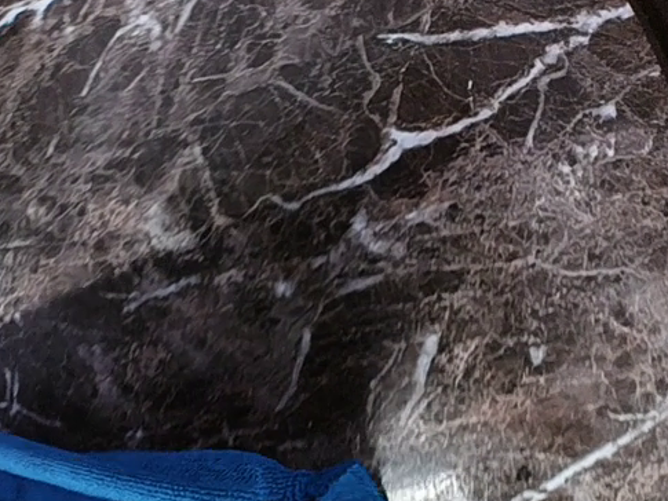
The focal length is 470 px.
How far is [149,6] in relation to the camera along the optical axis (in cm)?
20.8

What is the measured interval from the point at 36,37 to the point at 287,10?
15.8cm

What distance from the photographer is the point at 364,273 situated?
0.194m

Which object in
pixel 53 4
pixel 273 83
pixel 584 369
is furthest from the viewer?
pixel 53 4

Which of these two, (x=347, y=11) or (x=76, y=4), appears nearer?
(x=347, y=11)

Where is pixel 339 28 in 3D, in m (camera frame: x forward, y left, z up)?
(0.191, -0.004, 0.097)

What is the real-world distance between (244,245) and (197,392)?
0.245 ft

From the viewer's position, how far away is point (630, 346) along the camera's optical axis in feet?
0.566

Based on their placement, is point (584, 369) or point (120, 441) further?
point (120, 441)

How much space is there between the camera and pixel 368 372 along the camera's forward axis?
19.5cm

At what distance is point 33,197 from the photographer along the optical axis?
0.226m

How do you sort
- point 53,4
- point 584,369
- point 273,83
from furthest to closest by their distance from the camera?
point 53,4 → point 273,83 → point 584,369

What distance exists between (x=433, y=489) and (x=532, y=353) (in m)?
0.075

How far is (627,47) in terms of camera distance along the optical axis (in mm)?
168

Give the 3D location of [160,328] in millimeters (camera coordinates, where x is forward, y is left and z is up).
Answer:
(213, 83, -37)

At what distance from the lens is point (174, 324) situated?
211 mm

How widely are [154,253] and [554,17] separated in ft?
0.693

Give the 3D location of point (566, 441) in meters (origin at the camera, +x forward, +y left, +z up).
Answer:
(0.179, -0.104, -0.081)

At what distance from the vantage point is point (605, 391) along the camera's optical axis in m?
0.175

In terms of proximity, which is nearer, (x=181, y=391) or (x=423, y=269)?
(x=423, y=269)

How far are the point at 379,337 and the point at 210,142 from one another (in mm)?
114

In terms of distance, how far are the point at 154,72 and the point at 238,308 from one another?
0.402ft

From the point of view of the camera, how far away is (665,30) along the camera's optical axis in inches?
6.56
